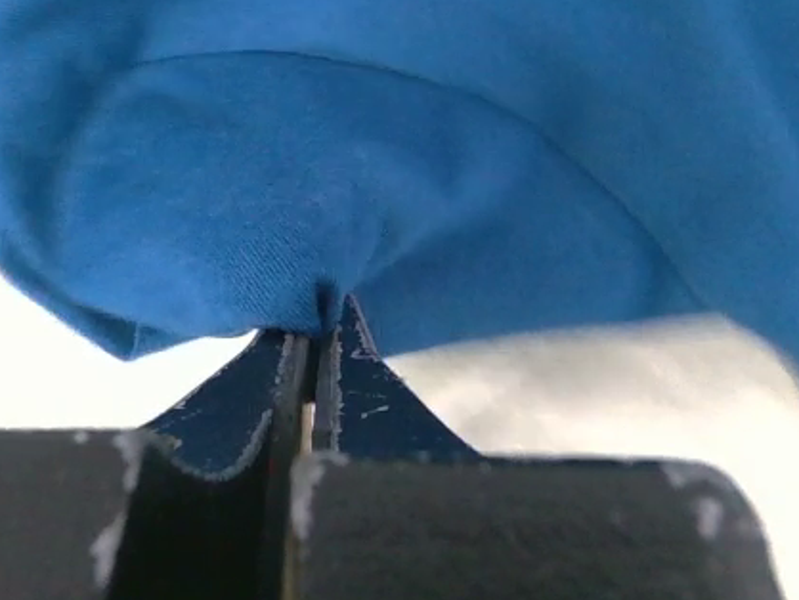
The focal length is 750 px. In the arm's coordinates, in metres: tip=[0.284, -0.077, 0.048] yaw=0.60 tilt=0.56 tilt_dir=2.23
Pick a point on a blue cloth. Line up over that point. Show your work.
Blue cloth: pixel (301, 195)
Going straight down, the gripper lands at: (338, 239)
Gap right in the image ≈ -0.006 m
Gap up in the image ≈ 0.021 m
Image right, in the arm's axes = (cos(yaw), sin(yaw)) = (cos(0.60), sin(0.60)) = (0.825, 0.565)
Image up, in the arm's axes = (-sin(yaw), cos(yaw)) = (-0.565, 0.825)
Move = gap right * image right + gap up * image up = -0.006 * (0.825, 0.565) + 0.021 * (-0.565, 0.825) = (-0.017, 0.014) m
Goal = tip + move = (0.284, -0.077) + (-0.017, 0.014) = (0.267, -0.063) m
Distance to move = sqrt((-0.017)^2 + 0.014^2) = 0.022 m
Lined up to begin with (within 0.02 m)? 0.022 >= 0.02, so no
